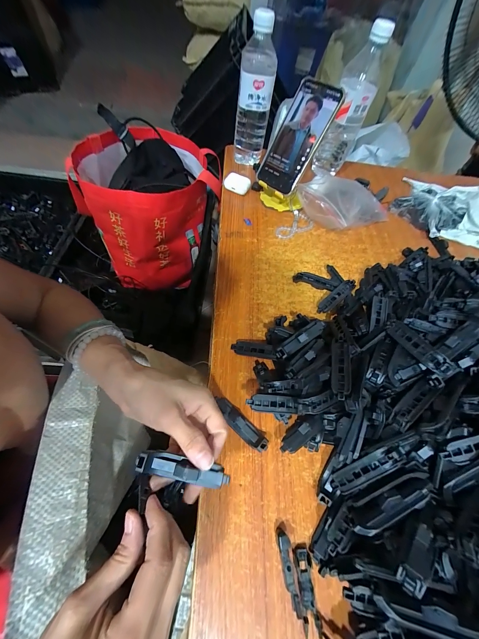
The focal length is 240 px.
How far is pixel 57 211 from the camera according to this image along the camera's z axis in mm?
875

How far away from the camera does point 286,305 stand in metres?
0.363

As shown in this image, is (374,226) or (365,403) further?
(374,226)

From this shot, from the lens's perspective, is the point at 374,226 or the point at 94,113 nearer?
the point at 374,226

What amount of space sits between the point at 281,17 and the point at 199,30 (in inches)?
16.75

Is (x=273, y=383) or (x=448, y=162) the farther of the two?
(x=448, y=162)

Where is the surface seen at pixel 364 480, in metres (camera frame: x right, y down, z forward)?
(0.116, 0.149, 0.222)

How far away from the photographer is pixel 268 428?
0.275m

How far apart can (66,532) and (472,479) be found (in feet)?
1.221

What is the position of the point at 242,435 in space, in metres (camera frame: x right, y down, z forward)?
(0.003, 0.127, 0.262)

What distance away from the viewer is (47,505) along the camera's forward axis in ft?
0.785

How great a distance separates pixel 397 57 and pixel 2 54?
97.12 inches

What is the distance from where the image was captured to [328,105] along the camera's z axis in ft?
1.299

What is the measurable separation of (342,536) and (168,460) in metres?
0.170

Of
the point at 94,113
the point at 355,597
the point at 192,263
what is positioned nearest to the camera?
the point at 355,597

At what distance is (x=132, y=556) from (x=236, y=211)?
1.580ft

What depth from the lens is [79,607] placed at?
14.0cm

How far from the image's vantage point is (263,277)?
0.386m

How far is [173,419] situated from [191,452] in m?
0.032

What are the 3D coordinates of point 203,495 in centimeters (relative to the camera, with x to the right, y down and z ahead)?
(-3.5, 17.5, 23.8)

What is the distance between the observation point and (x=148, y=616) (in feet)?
0.435

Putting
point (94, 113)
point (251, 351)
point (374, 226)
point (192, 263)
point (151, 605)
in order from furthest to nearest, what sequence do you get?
point (94, 113) → point (192, 263) → point (374, 226) → point (251, 351) → point (151, 605)

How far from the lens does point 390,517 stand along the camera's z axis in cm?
20.0
